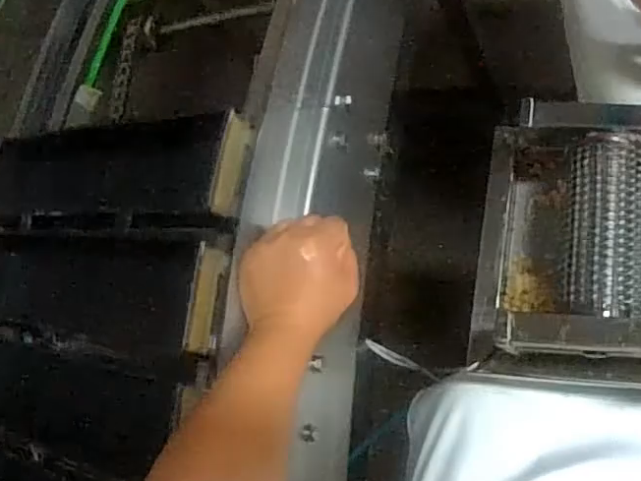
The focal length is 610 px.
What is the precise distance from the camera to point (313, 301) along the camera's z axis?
437 millimetres

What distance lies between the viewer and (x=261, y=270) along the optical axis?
432mm

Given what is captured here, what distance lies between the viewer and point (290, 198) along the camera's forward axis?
1.674ft

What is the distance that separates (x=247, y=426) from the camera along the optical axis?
1.203 feet

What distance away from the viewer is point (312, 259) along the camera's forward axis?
437 mm

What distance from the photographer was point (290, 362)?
409mm

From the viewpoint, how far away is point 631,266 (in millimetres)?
424

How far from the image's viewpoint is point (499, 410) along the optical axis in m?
0.573
